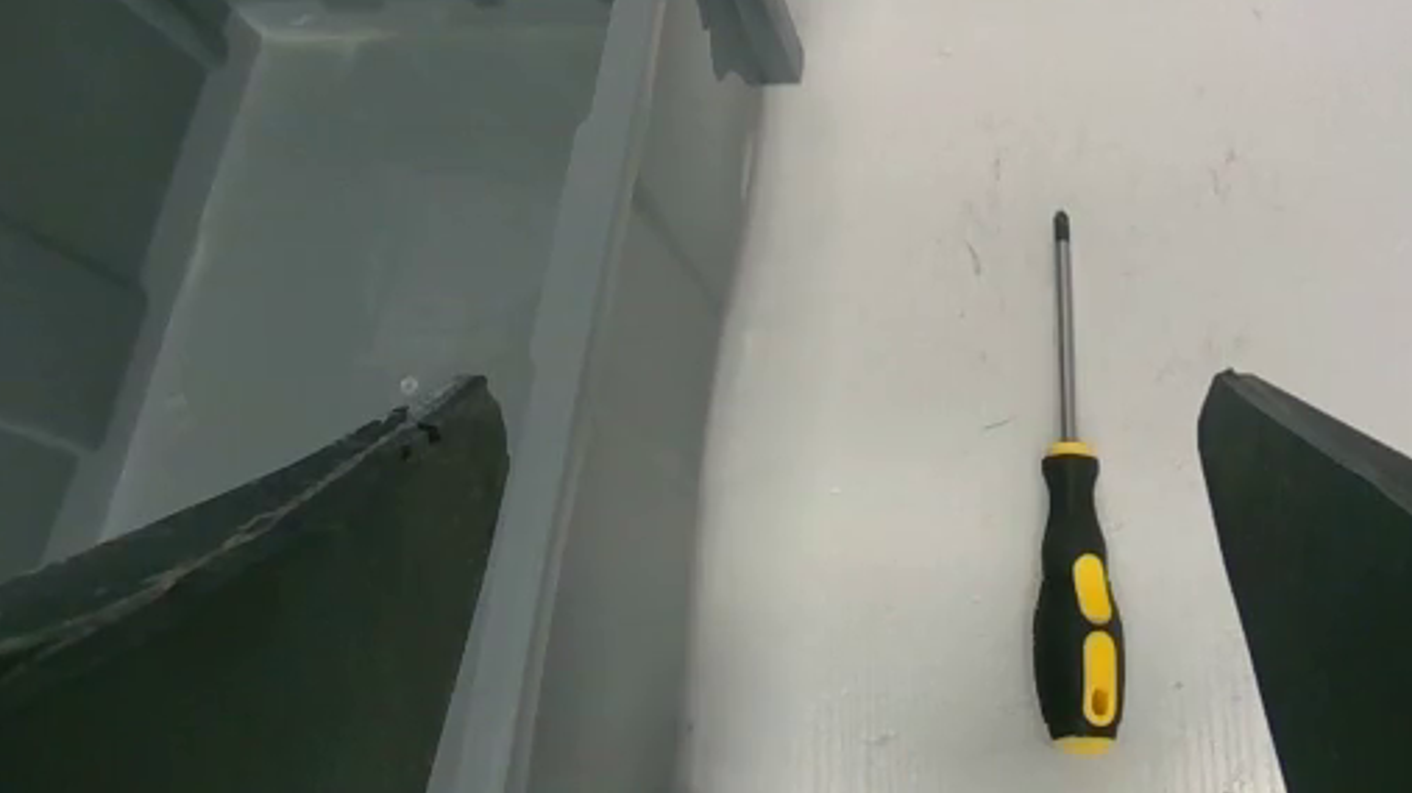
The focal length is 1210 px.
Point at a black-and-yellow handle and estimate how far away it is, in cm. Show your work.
Pixel: (1081, 630)
Opposite edges: (1079, 443), (1079, 752)
Span in pixels = 752 − 443 = 309 px
True span ≈ 10.2 cm
Depth = focal length × true span / span in pixels = 1210 × 10.2 / 309 = 39.9 cm
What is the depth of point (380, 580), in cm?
11.2
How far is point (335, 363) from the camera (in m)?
0.502
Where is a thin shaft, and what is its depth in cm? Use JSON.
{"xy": [1065, 287], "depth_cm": 46.9}
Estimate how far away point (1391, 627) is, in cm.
9.8
